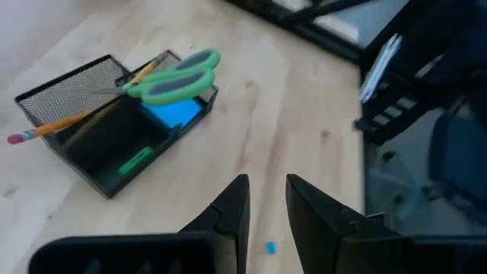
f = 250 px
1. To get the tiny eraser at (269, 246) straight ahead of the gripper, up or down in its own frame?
Down.
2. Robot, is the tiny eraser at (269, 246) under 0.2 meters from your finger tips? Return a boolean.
False
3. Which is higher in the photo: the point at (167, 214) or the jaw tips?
The jaw tips.
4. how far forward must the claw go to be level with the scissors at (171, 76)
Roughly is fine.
0.13 meters.
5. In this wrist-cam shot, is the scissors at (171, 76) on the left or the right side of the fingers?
Left.
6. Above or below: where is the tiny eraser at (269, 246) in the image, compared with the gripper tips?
Below.
